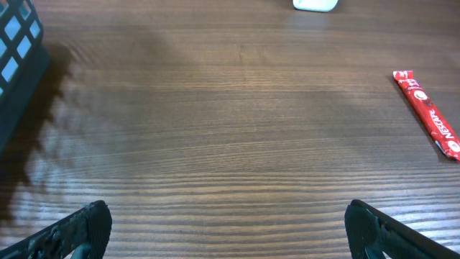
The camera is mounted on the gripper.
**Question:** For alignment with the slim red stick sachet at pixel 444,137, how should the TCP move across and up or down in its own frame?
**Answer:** 0.276 metres right, 0.067 metres down

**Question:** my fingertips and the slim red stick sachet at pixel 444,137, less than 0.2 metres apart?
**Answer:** No

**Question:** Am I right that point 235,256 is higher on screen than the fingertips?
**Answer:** No

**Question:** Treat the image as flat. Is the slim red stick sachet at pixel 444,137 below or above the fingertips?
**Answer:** Above

